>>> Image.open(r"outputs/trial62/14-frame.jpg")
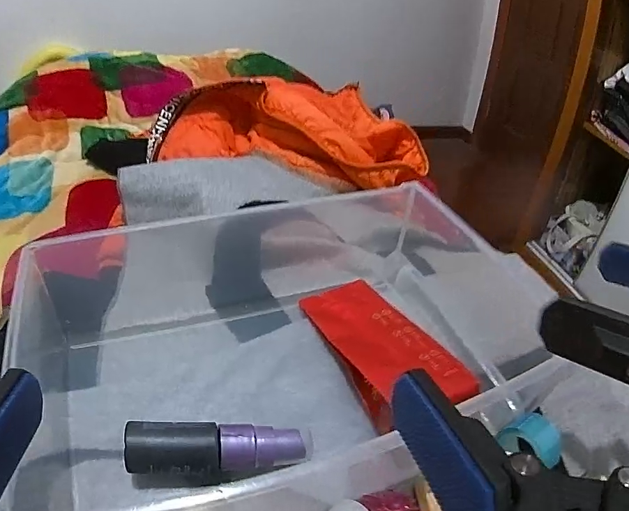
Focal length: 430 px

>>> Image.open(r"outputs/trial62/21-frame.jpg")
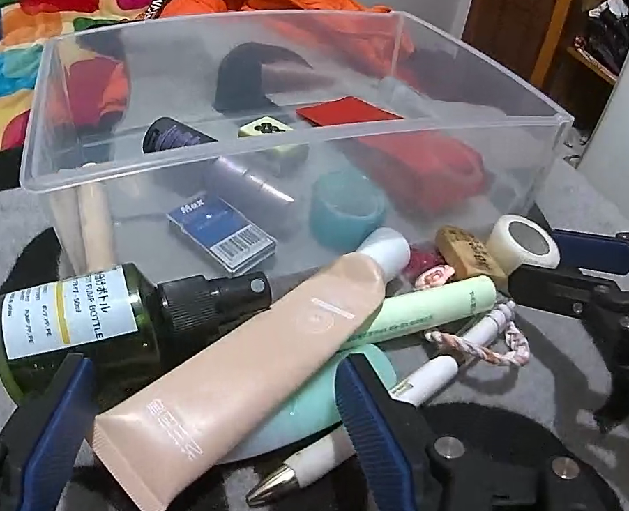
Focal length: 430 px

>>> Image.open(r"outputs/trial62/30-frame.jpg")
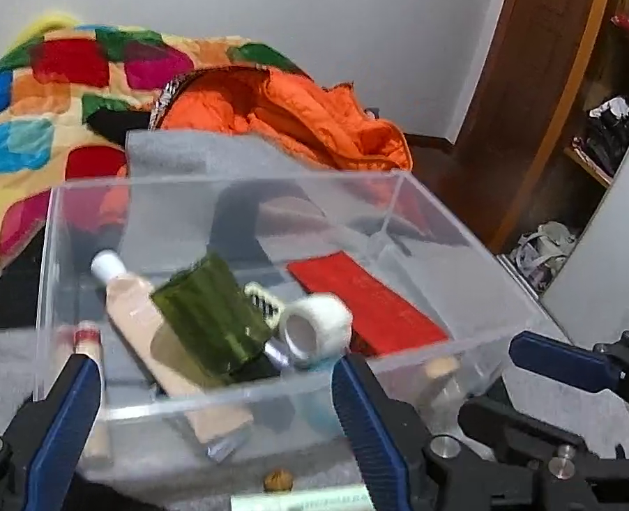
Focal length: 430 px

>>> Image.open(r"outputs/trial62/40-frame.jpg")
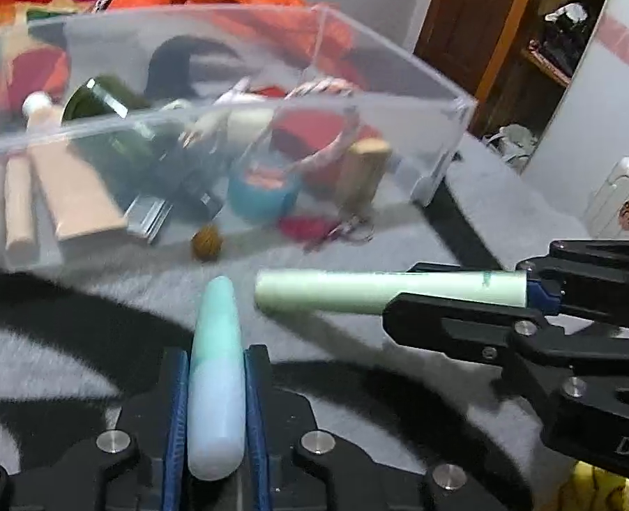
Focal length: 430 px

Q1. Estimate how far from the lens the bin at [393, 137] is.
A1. 8.4 inches

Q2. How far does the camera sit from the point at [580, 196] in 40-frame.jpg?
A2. 46.7 inches

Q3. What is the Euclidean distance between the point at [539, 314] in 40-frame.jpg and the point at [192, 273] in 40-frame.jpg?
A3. 5.6 inches

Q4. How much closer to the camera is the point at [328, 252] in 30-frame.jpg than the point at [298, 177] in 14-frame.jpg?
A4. 5.4 inches

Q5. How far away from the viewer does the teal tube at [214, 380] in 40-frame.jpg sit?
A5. 4.0 inches

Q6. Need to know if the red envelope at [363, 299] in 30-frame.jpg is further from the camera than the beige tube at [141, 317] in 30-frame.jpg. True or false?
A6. true

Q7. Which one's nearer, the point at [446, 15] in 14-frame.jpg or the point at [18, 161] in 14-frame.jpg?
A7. the point at [18, 161] in 14-frame.jpg

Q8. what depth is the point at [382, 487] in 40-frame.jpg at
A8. 2.7 inches

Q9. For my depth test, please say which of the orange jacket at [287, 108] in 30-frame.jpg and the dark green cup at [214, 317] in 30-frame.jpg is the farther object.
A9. the orange jacket

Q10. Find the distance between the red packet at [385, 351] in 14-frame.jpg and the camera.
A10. 9.6 inches

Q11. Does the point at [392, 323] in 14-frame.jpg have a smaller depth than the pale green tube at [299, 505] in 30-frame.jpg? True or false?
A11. false

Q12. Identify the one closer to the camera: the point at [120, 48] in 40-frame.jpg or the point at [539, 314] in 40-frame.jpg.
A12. the point at [539, 314] in 40-frame.jpg

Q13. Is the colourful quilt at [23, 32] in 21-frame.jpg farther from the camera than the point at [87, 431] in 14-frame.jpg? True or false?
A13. true

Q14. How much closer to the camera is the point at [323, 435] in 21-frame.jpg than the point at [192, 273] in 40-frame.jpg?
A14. 2.0 inches

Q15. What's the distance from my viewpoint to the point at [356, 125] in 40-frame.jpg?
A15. 7.6 inches

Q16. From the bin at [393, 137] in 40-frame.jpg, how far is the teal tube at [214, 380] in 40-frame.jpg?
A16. 6.3 inches

